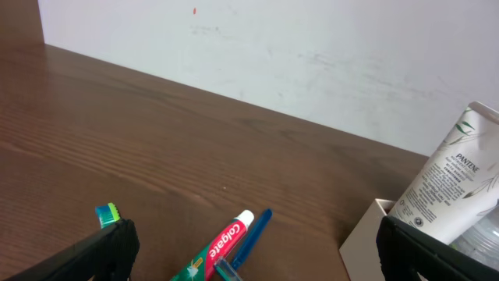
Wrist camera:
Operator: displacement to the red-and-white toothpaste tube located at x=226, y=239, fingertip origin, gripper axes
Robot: left 0.025 meters, then down 0.136 meters, then forward 0.122 meters
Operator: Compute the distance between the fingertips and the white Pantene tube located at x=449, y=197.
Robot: around 0.194 meters
